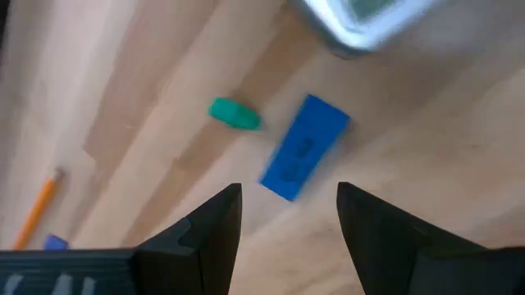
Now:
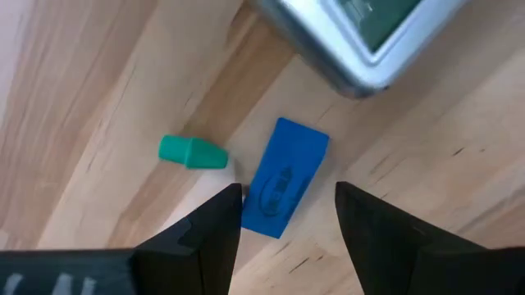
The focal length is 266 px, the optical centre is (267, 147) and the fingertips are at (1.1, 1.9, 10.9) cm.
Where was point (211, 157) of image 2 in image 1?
[248, 121]
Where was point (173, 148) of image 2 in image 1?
[220, 111]
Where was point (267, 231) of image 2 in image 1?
[283, 193]
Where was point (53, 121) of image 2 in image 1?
[140, 75]
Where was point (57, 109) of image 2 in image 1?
[144, 66]
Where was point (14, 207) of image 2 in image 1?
[104, 141]
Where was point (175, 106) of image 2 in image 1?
[226, 75]
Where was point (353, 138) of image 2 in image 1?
[372, 121]
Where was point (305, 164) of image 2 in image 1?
[325, 136]
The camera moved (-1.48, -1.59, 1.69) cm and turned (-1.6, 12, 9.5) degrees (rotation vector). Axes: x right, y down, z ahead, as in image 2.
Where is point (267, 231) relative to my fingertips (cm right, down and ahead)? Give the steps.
Same point in image 1: (283, 193)
Lens distortion: small
Without the rotation = (283, 193) rotated by (1.6, -12, -9.5) degrees = (234, 187)
Parallax in y = 187 − 231 = -44 px
Pixels from centre = 187 − 147 = 40 px
Depth = (focal length × move down − pixels from centre × move ahead) / parallax = (266 × (-1.59) − 40 × 1.69) / (-44) = (-422.94 − 67.6) / (-44) = -490.54 / (-44) = 11.1 cm
Right of the camera = (x − centre x) × depth / focal length = (267 − 267) × 11.1 / 266 = 0.0 cm
Down from the camera = (y − centre y) × depth / focal length = (231 − 147) × 11.1 / 266 = 3.5 cm
From the fingertips = (right, down, depth) − fingertips = (0.0, 3.5, 11.1) − (1.1, 1.9, 10.9) = (-1.1, 1.6, 0.2) cm
Between the fingers? maybe
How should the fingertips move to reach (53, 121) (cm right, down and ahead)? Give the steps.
Same point in image 1: (140, 75)
Lens distortion: small
Without the rotation = (140, 75) rotated by (1.6, -12, -9.5) degrees = (48, 86)
Parallax in y = 86 − 121 = -35 px
Pixels from centre = 86 − 147 = -61 px
Depth = (focal length × move down − pixels from centre × move ahead) / parallax = (266 × (-1.59) − (-61) × 1.69) / (-35) = (-422.94 − (-103.09)) / (-35) = -319.85 / (-35) = 9.1 cm
Right of the camera = (x − centre x) × depth / focal length = (53 − 267) × 9.1 / 266 = -7.3 cm
Down from the camera = (y − centre y) × depth / focal length = (121 − 147) × 9.1 / 266 = -0.9 cm
From the fingertips = (right, down, depth) − fingertips = (-7.3, -0.9, 9.1) − (1.1, 1.9, 10.9) = (-8.4, -2.8, -1.8) cm
Between the fingers? no
